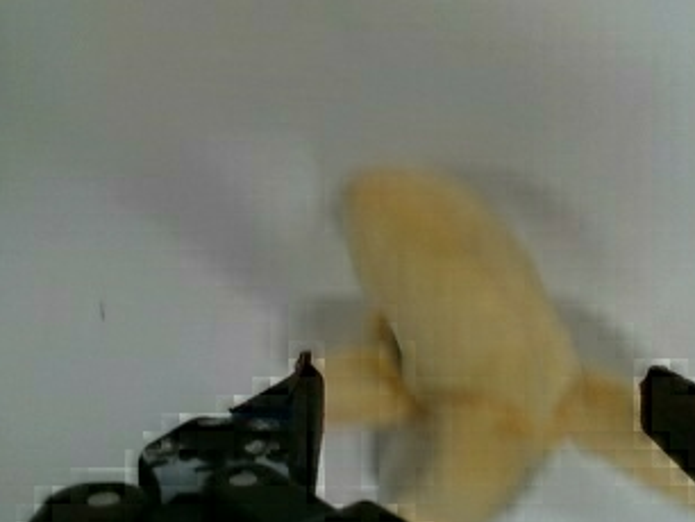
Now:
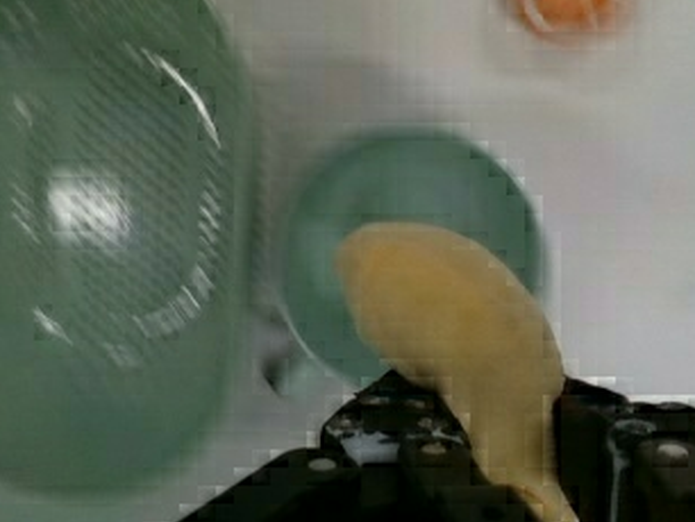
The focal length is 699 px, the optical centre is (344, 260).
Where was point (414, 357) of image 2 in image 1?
moved
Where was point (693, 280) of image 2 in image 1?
out of view
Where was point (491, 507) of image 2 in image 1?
on the gripper
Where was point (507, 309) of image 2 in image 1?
moved
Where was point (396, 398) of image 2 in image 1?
on the gripper
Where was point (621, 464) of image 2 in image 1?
on the gripper
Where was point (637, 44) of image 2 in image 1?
out of view
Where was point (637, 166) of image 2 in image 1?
out of view
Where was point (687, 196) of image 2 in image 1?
out of view
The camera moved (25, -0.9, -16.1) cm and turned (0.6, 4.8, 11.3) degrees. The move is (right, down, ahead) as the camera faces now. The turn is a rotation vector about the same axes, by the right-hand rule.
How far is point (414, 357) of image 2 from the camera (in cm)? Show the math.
Same point in image 1: it moved, so can't triangulate
Depth: about 14.9 cm
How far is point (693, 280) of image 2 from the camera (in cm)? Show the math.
Same point in image 1: out of view, so can't triangulate
Depth: about 38.4 cm
